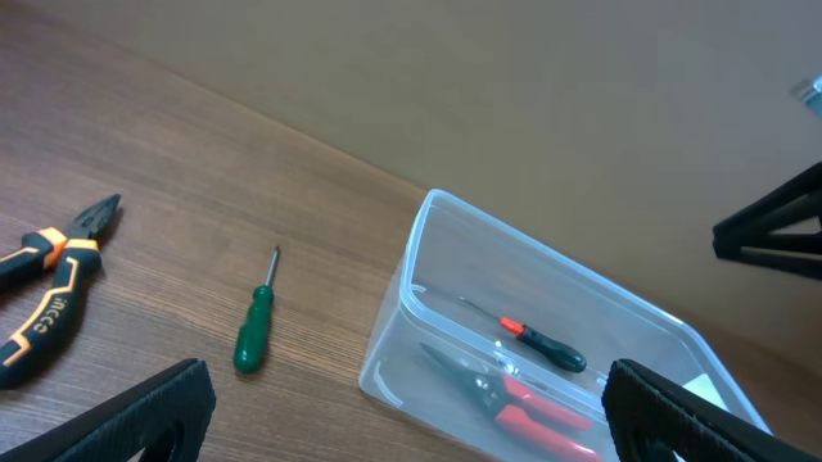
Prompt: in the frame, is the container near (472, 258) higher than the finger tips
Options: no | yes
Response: yes

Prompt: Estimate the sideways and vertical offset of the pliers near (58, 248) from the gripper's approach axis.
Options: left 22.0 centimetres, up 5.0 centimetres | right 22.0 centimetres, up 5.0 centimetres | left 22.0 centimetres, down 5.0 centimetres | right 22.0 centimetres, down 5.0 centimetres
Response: left 22.0 centimetres, down 5.0 centimetres

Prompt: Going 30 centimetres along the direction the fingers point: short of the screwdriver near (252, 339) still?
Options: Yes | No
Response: No

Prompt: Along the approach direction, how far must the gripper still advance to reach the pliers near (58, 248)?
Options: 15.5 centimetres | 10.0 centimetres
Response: 15.5 centimetres

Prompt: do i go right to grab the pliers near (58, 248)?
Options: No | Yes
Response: No

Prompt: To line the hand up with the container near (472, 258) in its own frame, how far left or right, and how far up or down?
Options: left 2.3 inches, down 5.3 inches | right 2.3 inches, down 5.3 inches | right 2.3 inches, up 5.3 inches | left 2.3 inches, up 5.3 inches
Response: right 2.3 inches, down 5.3 inches

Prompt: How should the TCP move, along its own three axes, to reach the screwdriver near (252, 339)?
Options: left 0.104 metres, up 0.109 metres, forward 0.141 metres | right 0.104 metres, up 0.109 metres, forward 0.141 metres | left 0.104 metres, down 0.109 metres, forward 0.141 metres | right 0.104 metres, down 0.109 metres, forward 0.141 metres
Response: left 0.104 metres, down 0.109 metres, forward 0.141 metres

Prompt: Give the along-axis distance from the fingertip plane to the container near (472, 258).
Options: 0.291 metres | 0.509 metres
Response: 0.291 metres

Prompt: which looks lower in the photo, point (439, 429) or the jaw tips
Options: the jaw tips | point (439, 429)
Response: point (439, 429)

